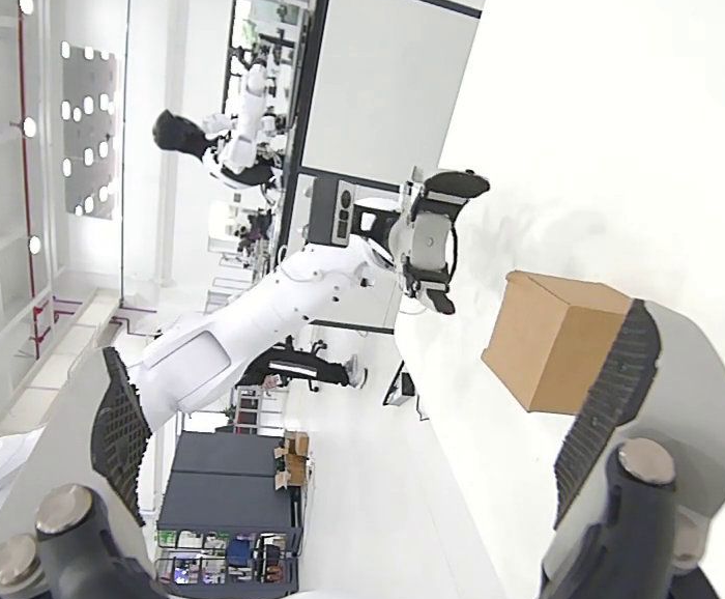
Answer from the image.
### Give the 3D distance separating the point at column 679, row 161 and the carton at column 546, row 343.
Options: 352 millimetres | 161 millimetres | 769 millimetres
161 millimetres

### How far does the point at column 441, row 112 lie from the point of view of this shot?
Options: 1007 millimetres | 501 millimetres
1007 millimetres

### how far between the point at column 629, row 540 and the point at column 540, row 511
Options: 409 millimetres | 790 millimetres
409 millimetres

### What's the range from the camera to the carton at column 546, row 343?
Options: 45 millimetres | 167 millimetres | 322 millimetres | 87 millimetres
322 millimetres

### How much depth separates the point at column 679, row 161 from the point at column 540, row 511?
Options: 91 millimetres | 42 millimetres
91 millimetres

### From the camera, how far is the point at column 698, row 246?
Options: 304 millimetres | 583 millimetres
304 millimetres

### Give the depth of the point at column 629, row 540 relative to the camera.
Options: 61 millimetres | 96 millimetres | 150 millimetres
61 millimetres

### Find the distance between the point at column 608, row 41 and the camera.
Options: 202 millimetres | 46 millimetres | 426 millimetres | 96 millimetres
426 millimetres

